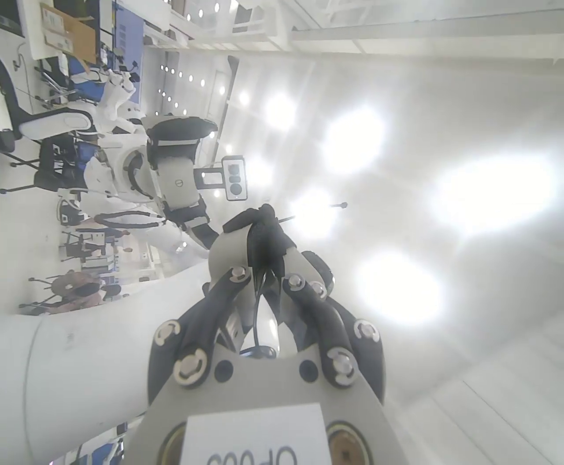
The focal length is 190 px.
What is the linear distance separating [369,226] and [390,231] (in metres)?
0.233

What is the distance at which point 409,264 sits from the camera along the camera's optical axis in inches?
76.50

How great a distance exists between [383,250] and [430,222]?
0.522 metres

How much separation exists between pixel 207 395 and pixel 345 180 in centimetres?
272.3

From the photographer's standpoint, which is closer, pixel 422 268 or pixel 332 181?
pixel 422 268

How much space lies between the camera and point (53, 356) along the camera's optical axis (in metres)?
0.270

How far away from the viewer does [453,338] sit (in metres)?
1.784

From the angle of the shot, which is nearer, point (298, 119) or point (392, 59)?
point (392, 59)

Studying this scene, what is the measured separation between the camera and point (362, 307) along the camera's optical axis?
232.4cm

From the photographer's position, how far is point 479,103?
161.2 centimetres

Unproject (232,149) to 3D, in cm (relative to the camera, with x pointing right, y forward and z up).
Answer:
(-97.2, 496.9, 206.6)

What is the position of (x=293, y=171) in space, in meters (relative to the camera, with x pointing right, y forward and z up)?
(0.375, 3.271, 0.994)

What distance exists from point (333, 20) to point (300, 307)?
3.429 metres

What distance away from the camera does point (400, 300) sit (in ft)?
6.256

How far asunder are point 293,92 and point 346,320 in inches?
147.32

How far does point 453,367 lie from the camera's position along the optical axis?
1.758 metres

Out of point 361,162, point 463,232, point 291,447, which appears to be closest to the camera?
point 291,447

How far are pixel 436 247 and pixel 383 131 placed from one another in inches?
50.93

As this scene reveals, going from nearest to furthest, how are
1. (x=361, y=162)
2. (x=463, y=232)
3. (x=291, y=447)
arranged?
(x=291, y=447) < (x=463, y=232) < (x=361, y=162)

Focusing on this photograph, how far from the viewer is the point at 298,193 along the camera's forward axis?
3.168 m

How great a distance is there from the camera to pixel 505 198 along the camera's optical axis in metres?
1.325

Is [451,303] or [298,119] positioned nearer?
[451,303]

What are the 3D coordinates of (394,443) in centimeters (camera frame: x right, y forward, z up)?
(3.1, 5.0, -5.4)
